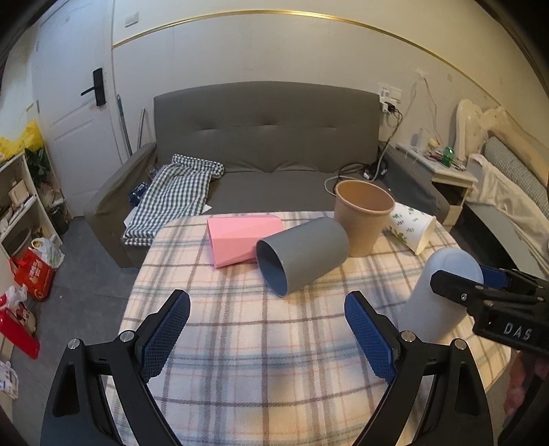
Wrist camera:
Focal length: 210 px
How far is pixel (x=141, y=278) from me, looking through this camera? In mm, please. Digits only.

263

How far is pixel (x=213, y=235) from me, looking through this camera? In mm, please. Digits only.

243

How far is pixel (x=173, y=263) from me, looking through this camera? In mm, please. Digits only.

287

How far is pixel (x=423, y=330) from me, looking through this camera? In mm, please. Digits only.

153

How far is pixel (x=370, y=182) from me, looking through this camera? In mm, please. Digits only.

934

